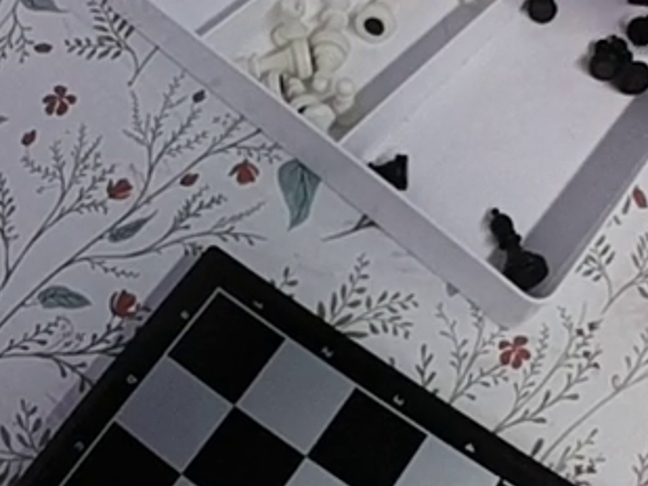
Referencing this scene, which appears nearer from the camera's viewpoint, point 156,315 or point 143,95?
point 156,315

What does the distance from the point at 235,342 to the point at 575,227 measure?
15.7 centimetres

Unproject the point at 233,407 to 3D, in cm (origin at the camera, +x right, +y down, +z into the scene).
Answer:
(-3.3, 5.9, 25.2)

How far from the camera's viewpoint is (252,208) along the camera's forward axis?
0.993 feet

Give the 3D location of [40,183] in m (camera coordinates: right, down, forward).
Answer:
(-0.127, -0.026, 0.303)

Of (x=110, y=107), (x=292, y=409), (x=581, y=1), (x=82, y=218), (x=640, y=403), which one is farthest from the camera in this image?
(x=581, y=1)

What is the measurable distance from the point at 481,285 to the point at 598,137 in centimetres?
11.2

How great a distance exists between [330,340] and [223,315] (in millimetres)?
41

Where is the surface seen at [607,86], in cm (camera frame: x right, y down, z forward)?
(14.3, -7.9, 33.7)

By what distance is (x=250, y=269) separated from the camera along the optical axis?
0.29 metres

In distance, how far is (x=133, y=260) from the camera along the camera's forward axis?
0.29 meters

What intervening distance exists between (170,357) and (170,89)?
5.28 inches

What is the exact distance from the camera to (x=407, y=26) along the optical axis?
34.4 cm

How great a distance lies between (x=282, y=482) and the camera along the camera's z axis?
0.792 feet

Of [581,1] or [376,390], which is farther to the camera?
[581,1]

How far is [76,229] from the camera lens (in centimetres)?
29.5

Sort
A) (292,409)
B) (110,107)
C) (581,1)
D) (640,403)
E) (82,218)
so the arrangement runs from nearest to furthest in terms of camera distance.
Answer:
(292,409), (640,403), (82,218), (110,107), (581,1)

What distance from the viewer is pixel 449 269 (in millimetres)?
279

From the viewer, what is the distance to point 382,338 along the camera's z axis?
282 millimetres

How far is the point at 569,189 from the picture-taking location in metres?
0.31

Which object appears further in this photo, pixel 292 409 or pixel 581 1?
pixel 581 1

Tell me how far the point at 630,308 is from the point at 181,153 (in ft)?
0.69

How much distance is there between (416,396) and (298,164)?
11.6 cm
